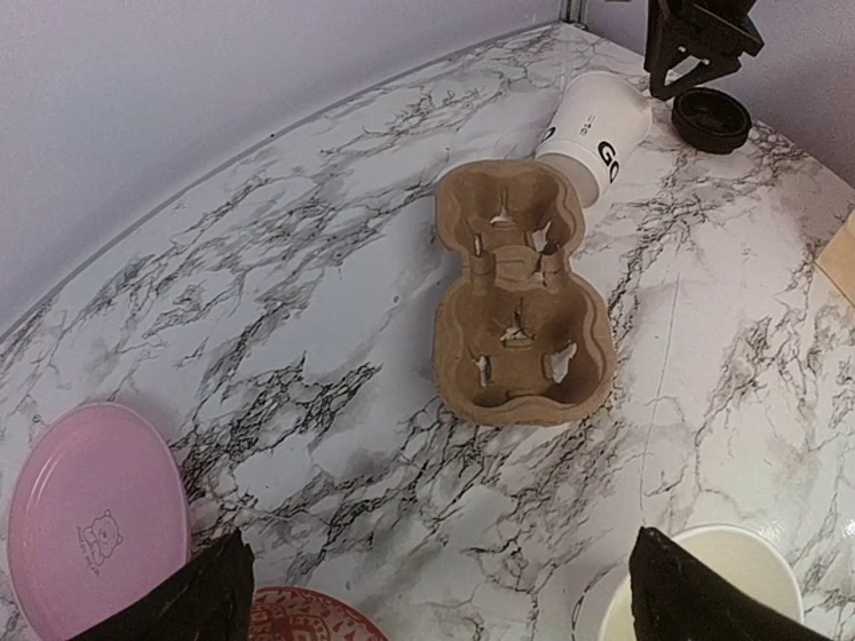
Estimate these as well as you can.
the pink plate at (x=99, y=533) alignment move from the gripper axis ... Left by 250 mm; down by 152 mm
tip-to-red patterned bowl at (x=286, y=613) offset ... Left by 82 mm; down by 136 mm; forward by 57 mm
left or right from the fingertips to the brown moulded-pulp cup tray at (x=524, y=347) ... Right
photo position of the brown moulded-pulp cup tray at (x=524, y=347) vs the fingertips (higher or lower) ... Higher
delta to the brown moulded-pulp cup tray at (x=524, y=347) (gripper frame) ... Right by 58 mm; down by 48 mm; forward by 204 mm
